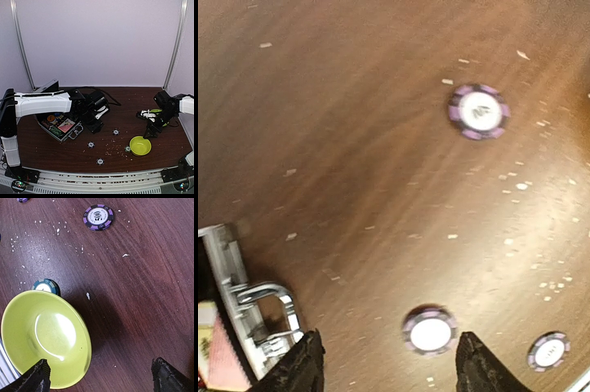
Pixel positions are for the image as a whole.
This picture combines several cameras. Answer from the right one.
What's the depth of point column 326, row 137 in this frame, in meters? 0.189
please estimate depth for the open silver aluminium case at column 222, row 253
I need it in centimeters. 17.2
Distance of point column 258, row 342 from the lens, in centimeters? 17.1
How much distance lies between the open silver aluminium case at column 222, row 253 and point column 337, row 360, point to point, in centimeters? 12.5
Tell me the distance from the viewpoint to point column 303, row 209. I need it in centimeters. 19.2
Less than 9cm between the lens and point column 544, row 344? no
